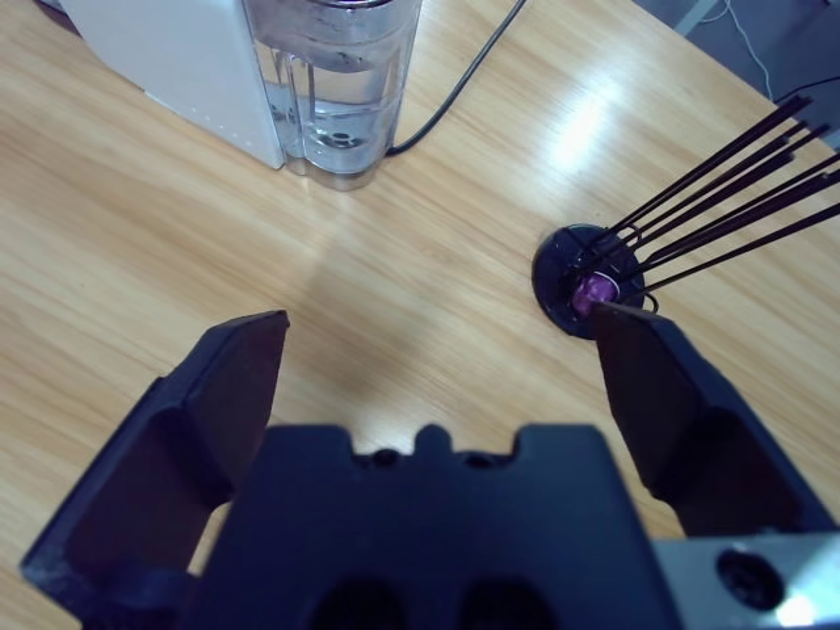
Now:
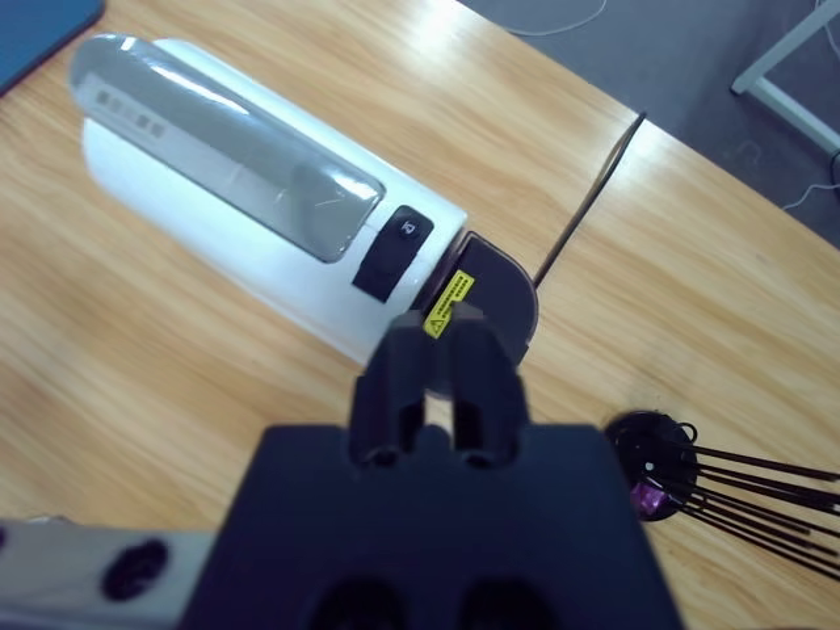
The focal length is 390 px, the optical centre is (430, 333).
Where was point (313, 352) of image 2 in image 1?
[184, 142]
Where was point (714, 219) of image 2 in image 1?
[640, 51]
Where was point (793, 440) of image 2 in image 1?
[740, 266]
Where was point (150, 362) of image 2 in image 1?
out of view
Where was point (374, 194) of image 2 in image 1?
out of view
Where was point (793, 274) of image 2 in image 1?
[721, 110]
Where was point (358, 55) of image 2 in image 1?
out of view
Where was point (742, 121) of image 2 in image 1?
hidden
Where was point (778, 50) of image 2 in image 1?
[690, 18]
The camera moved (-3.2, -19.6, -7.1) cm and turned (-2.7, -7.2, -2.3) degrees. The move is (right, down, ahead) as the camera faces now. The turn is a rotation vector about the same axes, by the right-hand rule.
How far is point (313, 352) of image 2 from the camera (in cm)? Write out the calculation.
Same point in image 1: (184, 142)
Lens distortion: small
Corrected for the turn = (184, 142) rotated by (2.7, 7.2, 2.3) degrees = (251, 124)
Disparity in y = 124 − 352 = -228 px
Pixels from centre = 124 − 333 = -209 px
Depth = (focal length × move down − pixels from centre × move ahead) ÷ disparity = (390 × (-19.6) − (-209) × (-7.1)) ÷ (-228) = (-7644 − 1483.9) ÷ (-228) = -9127.9 ÷ (-228) = 40.0 cm
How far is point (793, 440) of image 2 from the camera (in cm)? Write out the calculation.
Same point in image 1: (740, 266)
Lens distortion: small
Corrected for the turn = (740, 266) rotated by (2.7, 7.2, 2.3) degrees = (836, 253)
Disparity in y = 253 − 440 = -187 px
Pixels from centre = 253 − 333 = -80 px
Depth = (focal length × move down − pixels from centre × move ahead) ÷ disparity = (390 × (-19.6) − (-80) × (-7.1)) ÷ (-187) = (-7644 − 568) ÷ (-187) = -8212 ÷ (-187) = 43.9 cm
